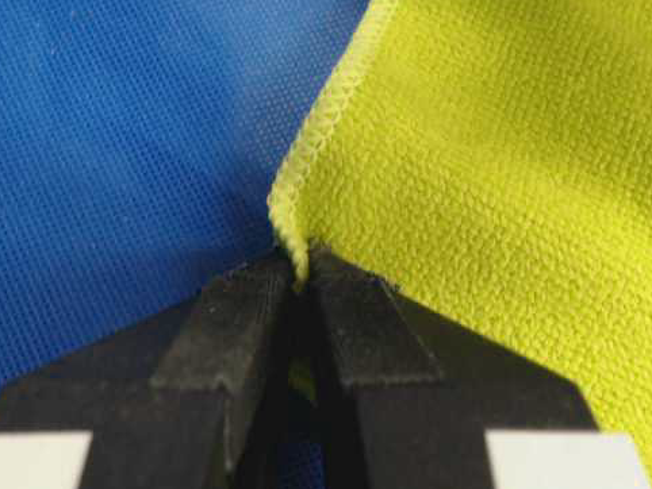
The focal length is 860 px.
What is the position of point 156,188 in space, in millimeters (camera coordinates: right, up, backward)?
(-27, 9, -135)

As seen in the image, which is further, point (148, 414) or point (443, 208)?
point (443, 208)

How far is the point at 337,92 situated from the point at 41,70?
53 mm

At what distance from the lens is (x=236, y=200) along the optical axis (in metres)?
0.141

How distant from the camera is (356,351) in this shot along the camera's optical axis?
0.091 metres

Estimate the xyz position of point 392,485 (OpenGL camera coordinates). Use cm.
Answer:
(0.5, -1.9, -6.9)

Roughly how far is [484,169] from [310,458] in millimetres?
61

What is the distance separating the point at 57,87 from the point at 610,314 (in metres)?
0.101

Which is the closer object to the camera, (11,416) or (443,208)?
(11,416)

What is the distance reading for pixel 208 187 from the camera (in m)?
0.137

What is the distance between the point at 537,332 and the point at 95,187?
0.262 feet

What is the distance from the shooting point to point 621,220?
0.515ft

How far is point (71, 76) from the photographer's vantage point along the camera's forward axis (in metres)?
0.136

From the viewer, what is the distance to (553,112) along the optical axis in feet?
0.533

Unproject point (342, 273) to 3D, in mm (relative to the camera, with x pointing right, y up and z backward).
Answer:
(2, -4, -124)

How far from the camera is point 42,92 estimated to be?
0.135m

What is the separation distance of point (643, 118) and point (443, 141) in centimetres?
3.7

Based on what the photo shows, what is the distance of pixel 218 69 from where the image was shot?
0.142 metres

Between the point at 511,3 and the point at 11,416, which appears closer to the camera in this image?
the point at 11,416

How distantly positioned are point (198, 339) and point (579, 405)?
0.040 meters

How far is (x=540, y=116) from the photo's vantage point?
16.2 cm
